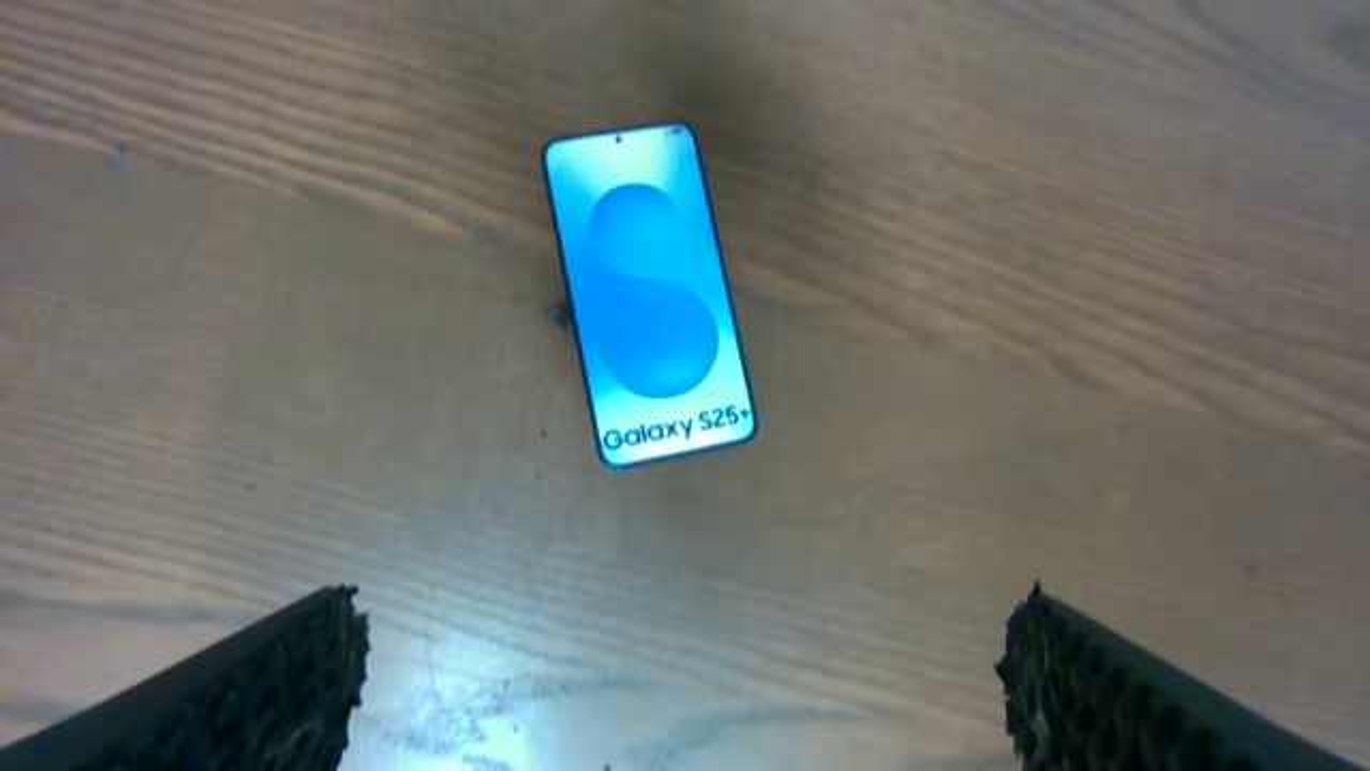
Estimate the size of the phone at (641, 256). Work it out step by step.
Physical span ≈ 15.5 cm
Endpoints: (617, 131), (681, 453)
Apparent span = √((681 − 617)² + (453 − 131)²) = 328 px
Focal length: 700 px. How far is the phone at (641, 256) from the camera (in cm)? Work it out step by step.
Distance from the camera = focal length × physical span ÷ apparent span = 700 × 15.5 ÷ 328 = 33.1 cm
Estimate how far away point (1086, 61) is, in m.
0.388
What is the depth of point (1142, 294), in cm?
37.5
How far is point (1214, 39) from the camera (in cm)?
40.2
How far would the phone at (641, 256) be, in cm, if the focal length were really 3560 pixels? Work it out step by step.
Distance from the camera = focal length × physical span ÷ apparent span = 3560 × 15.5 ÷ 328 = 168.2 cm
